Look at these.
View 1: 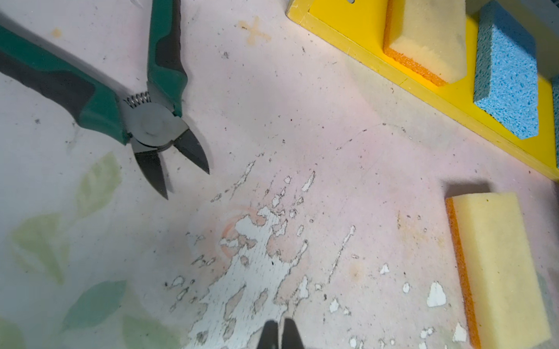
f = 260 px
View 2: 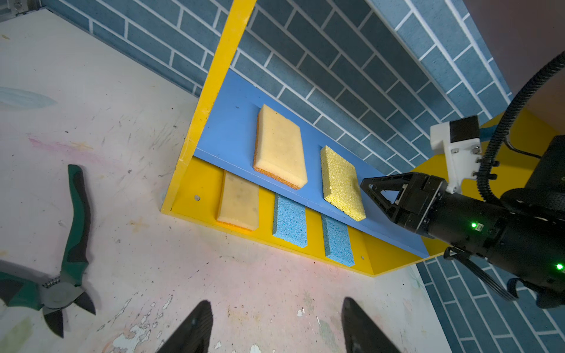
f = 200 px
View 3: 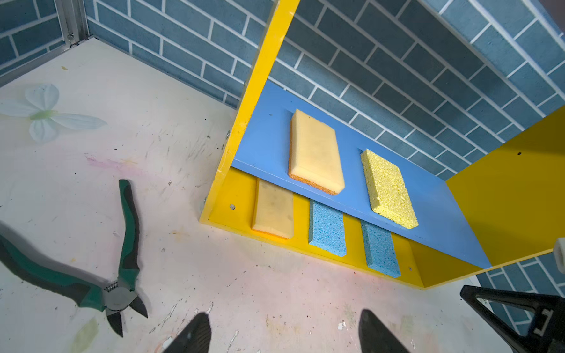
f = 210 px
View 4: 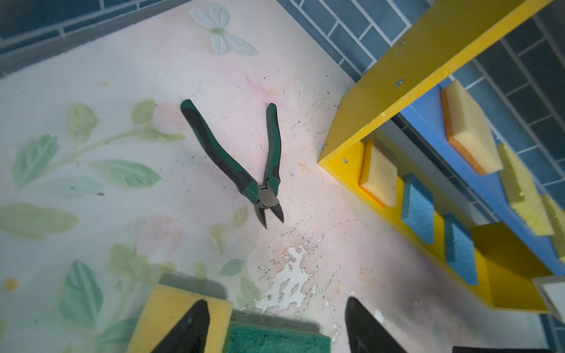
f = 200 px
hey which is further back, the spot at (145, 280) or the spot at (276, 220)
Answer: the spot at (276, 220)
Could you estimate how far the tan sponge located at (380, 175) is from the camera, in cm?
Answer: about 34.8 centimeters
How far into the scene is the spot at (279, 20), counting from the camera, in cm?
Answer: about 42.9 centimeters
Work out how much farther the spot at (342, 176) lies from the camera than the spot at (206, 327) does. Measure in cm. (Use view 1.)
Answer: about 5.3 centimeters
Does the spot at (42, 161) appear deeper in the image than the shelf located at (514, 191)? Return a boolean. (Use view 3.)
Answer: false
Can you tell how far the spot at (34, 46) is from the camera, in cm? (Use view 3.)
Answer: about 41.5 centimeters
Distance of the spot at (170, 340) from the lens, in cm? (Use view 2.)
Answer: about 7.0 centimeters
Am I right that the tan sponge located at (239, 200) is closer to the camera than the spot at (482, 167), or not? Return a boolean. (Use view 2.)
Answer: false
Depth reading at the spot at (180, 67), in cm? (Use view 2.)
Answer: about 46.7 centimeters
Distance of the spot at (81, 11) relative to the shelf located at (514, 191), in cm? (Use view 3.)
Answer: about 88.7 centimeters
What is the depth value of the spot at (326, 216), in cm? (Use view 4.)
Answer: about 30.1 centimeters
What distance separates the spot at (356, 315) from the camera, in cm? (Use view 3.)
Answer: about 35.7 centimeters
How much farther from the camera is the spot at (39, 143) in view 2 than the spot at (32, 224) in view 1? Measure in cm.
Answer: 14.0 centimeters
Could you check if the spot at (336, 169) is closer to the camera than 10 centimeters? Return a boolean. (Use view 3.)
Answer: false
